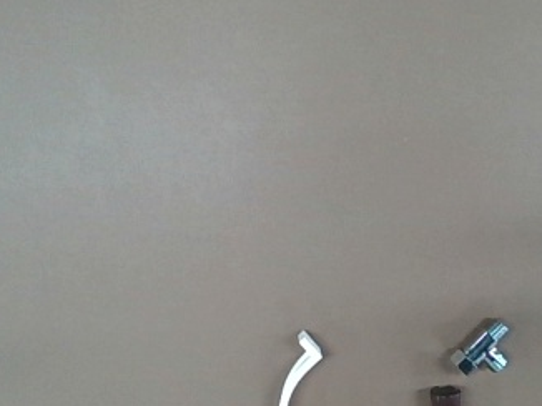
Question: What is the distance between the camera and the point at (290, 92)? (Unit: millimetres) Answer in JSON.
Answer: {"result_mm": 598}

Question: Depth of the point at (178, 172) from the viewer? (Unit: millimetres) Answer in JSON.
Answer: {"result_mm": 613}

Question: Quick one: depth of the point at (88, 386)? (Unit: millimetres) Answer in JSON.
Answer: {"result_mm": 632}

